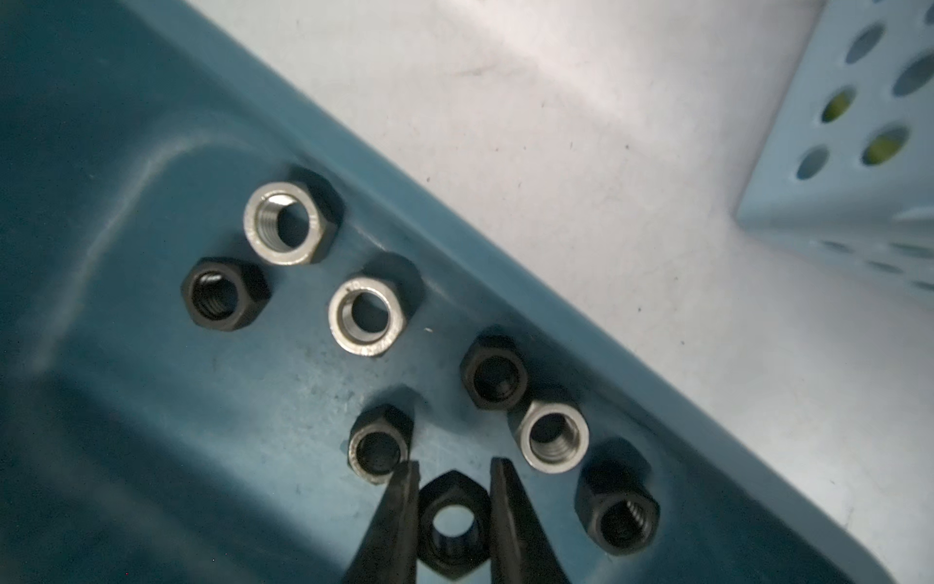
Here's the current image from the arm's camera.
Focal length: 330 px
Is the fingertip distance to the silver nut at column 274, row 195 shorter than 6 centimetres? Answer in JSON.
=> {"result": false}
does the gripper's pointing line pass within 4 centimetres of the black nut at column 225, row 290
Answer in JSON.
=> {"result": false}
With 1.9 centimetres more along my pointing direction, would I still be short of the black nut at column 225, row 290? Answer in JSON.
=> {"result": true}
